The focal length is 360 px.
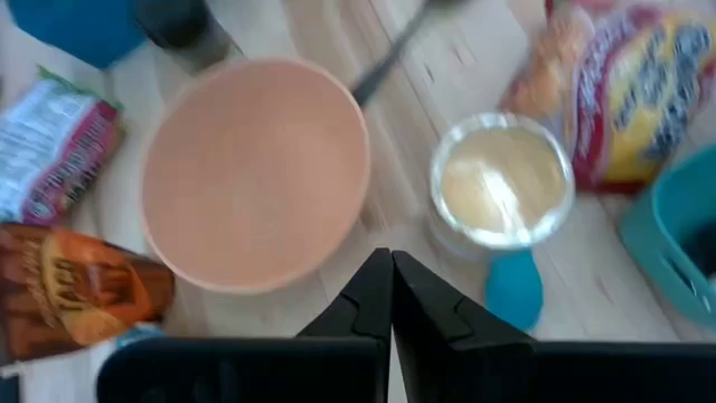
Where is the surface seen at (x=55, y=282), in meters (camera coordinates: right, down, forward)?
(-0.174, 0.045, 0.207)

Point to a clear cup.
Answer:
[500,184]

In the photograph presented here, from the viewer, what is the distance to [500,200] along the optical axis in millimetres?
155

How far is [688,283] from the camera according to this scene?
189 mm

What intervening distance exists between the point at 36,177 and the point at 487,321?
0.353 meters

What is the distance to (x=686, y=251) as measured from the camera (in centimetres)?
22.7

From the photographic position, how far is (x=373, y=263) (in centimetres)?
9.3

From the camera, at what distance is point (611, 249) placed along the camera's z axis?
238 millimetres

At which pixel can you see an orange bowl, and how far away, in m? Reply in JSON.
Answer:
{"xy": [257, 174], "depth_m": 0.283}

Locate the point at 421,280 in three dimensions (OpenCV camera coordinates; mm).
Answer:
(14, 17, 83)

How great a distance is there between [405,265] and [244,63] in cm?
19.7

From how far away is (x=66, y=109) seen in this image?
29.6 cm

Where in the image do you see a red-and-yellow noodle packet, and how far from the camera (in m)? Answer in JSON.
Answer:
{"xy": [627, 91], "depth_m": 0.211}

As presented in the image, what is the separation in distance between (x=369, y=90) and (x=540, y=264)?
18.4 centimetres

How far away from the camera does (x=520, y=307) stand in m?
0.235

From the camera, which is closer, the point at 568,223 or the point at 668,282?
the point at 668,282

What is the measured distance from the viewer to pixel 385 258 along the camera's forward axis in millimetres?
99

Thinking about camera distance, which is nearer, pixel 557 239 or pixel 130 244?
pixel 557 239

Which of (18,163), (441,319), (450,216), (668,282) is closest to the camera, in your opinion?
(441,319)

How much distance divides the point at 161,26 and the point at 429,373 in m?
0.242
